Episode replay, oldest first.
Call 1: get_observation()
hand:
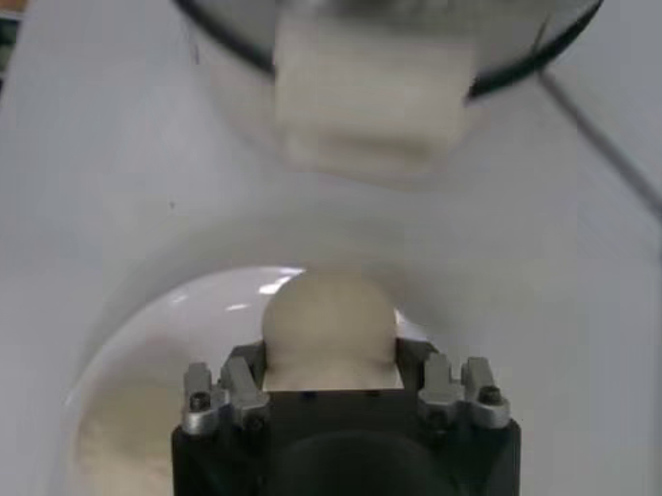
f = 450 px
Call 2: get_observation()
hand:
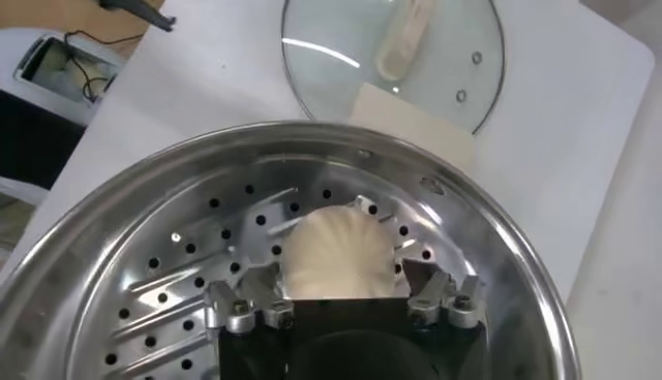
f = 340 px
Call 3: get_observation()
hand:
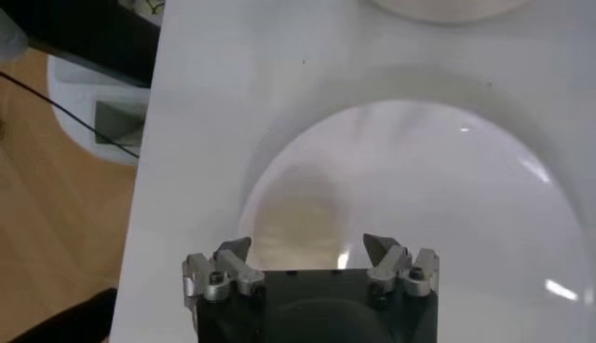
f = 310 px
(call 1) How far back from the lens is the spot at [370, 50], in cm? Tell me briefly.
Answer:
17.9 cm, roughly.
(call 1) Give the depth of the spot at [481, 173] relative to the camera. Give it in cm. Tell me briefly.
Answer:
It's roughly 40.0 cm from the lens.
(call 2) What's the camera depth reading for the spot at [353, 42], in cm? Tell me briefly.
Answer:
Roughly 41.2 cm.
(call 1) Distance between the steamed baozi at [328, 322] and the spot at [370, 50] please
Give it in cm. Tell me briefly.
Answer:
12.9 cm or so.
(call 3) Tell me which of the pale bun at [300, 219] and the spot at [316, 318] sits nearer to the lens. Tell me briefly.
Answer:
The spot at [316, 318], I think.
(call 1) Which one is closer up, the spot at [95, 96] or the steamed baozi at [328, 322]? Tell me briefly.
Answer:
It's the steamed baozi at [328, 322].
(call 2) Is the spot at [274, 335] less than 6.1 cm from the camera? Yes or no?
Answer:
No
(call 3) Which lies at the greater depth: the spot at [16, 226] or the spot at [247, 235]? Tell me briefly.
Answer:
That would be the spot at [16, 226].
